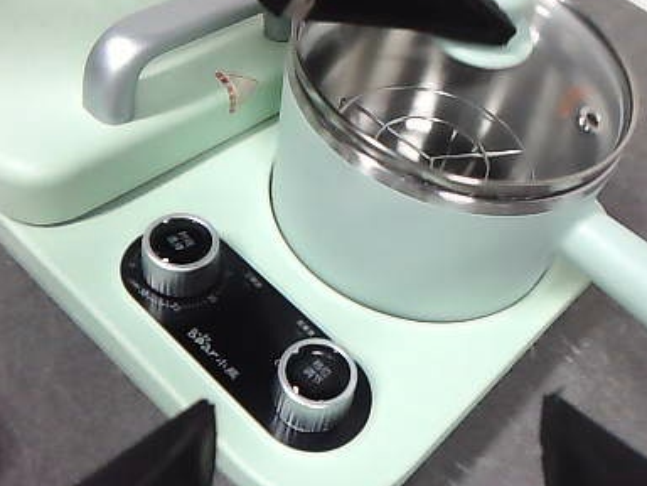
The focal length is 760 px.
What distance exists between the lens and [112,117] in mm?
352

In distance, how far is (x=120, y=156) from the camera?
35.5 cm

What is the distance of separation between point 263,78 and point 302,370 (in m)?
0.168

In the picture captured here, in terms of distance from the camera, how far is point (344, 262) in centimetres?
34.1

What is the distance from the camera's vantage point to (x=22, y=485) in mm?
336

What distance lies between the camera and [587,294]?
17.80 inches

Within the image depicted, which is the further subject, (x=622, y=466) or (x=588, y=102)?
(x=588, y=102)

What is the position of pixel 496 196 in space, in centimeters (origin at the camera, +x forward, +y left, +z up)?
(28.9, -6.7, 1.8)

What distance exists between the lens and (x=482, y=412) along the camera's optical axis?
390 mm

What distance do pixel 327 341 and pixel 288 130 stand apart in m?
0.094

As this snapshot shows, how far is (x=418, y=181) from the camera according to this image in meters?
0.288

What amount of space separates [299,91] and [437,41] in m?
0.062

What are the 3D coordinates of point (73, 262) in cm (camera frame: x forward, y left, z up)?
(34.4, 11.0, -0.9)

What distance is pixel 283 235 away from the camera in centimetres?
37.0

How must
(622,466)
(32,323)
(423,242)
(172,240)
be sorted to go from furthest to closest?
(32,323) → (172,240) → (423,242) → (622,466)

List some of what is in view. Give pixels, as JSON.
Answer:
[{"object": "pot", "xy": [415, 142]}, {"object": "glass lid", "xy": [565, 75]}]

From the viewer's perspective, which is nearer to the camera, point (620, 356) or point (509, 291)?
point (509, 291)

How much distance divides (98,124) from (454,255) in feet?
0.563
